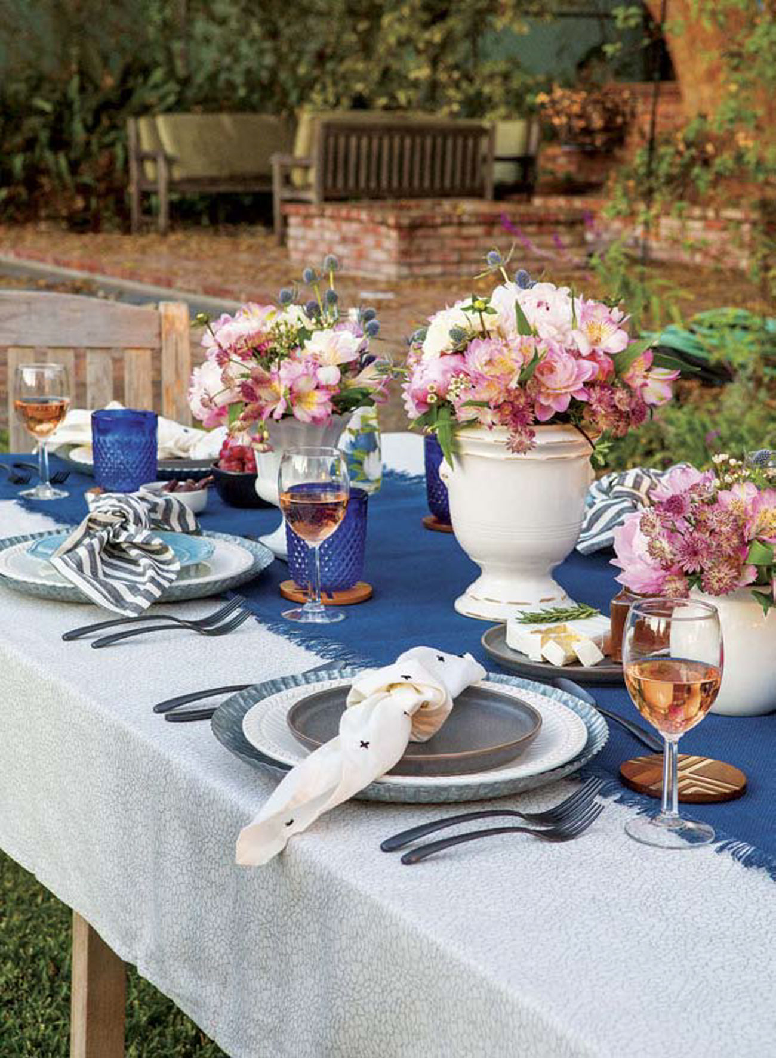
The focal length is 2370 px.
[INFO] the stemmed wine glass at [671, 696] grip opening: 7 cm
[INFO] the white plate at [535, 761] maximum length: 29 cm
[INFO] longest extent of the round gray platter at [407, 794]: 32 cm
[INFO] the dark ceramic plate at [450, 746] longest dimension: 21 cm
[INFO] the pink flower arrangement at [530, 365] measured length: 27 cm
